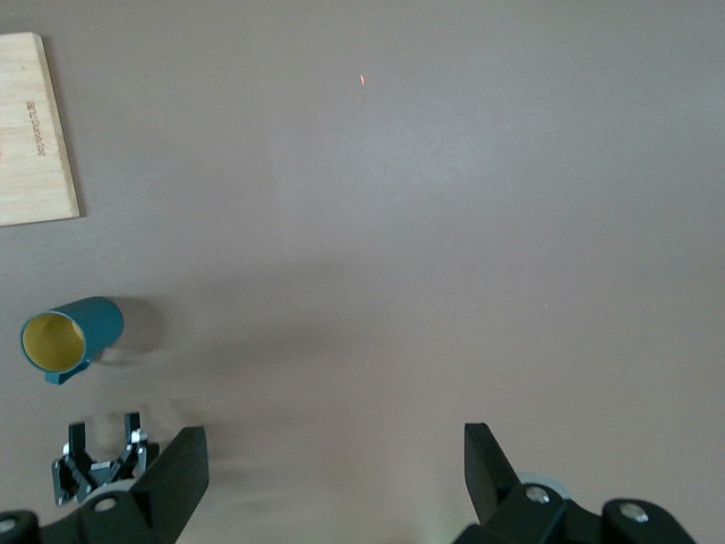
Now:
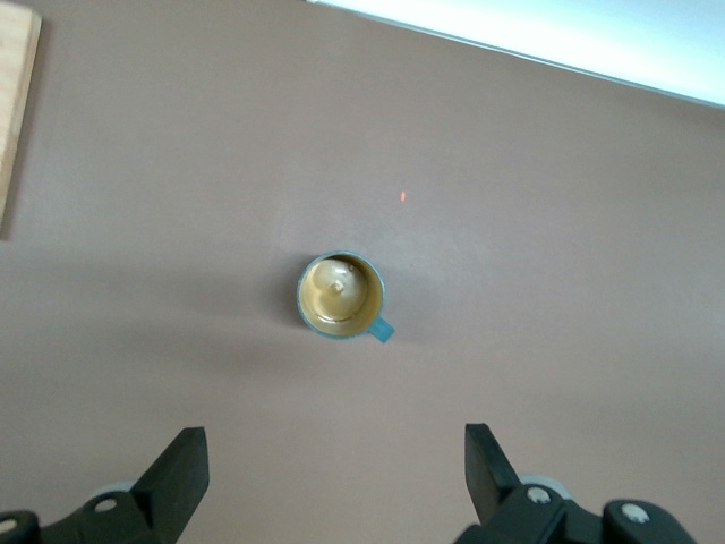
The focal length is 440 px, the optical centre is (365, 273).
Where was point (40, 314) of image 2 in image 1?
[128, 261]
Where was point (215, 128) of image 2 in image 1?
[197, 76]
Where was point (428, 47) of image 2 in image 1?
out of view
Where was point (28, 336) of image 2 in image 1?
[127, 278]
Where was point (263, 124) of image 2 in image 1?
[232, 59]
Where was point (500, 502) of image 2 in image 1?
on the gripper
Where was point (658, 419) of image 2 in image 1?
[639, 199]
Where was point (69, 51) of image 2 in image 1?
[69, 54]
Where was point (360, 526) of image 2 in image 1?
[410, 348]
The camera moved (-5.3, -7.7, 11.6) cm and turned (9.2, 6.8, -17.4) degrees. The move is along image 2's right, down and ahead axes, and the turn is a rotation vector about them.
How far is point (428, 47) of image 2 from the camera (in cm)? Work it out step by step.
Match in image 1: out of view, so can't triangulate
Depth by eye ≈ 50.6 cm
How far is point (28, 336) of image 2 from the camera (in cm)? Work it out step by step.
Match in image 1: (127, 278)
Lens distortion: small
Without the rotation = (127, 278) rotated by (-9.2, -6.8, 17.4) degrees = (54, 265)
Parallax in y = 265 - 336 = -71 px
Pixels from centre = 265 - 273 = -8 px
Depth = (focal length × move down - pixels from centre × move ahead) / parallax = (440 × (-7.7) - (-8) × 11.6) / (-71) = (-3388 - (-92.8)) / (-71) = -3295.2 / (-71) = 46.4 cm
